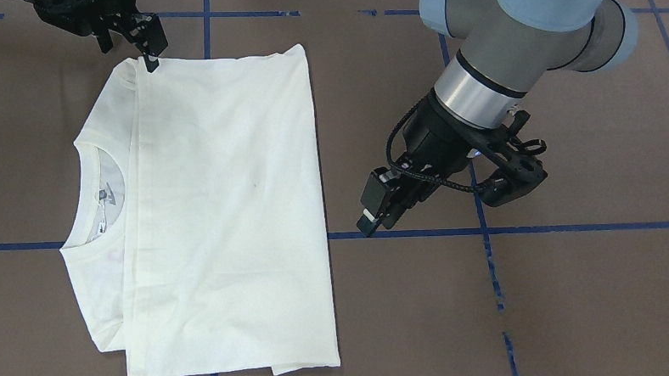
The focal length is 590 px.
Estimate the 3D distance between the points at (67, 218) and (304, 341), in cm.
37.5
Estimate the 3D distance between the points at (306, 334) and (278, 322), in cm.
4.0
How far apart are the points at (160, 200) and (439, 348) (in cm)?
43.5
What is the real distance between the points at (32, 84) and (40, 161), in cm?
13.5
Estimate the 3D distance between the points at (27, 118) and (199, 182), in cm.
28.5
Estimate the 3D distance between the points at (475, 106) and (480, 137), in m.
0.03
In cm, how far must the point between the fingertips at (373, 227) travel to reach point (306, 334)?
18.6
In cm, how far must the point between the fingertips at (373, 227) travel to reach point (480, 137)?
18.6
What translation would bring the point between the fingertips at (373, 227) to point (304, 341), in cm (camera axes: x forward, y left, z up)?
7.4, 7.4, -15.8
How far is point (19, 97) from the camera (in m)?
0.92
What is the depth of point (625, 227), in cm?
87.7
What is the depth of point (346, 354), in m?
0.78
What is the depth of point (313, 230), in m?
0.83
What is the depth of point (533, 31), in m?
0.49
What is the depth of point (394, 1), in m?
1.03
